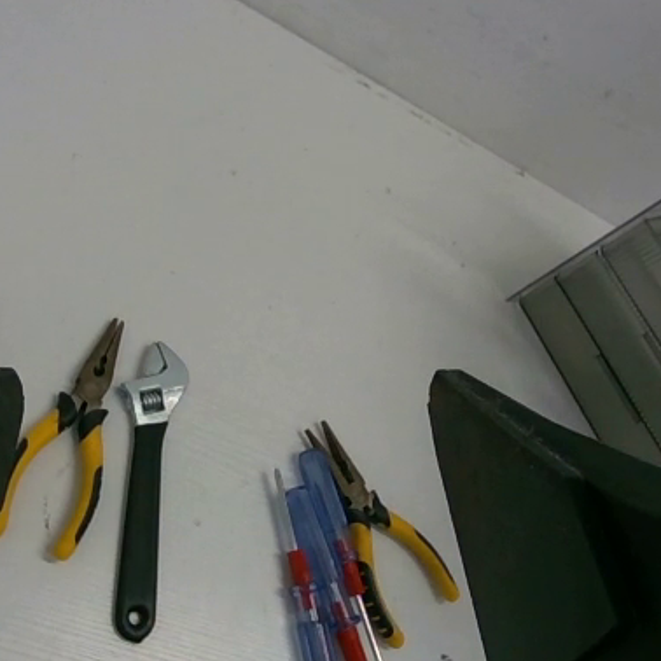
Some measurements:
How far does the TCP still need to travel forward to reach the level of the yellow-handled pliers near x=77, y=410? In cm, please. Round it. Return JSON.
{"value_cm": 14}

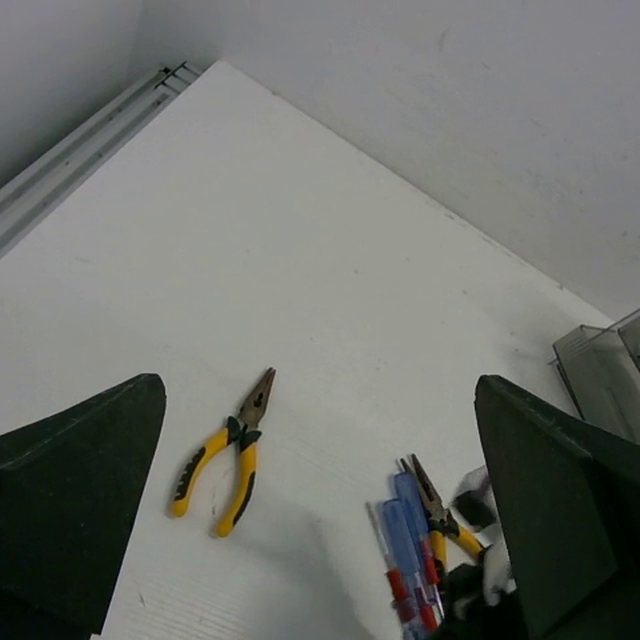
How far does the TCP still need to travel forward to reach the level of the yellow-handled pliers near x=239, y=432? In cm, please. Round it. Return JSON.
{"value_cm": 14}

